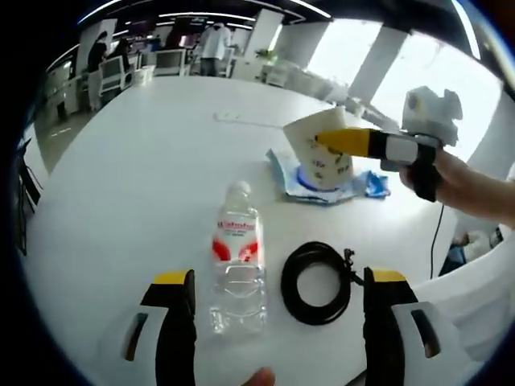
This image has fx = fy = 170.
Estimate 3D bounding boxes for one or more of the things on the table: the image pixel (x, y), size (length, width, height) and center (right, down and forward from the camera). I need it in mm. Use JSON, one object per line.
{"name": "clear plastic bottle", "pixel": [239, 305], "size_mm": [169, 50, 56], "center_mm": [-25, 63, 168]}
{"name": "black coiled cable", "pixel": [310, 253], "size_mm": [113, 109, 17], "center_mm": [80, 113, 185]}

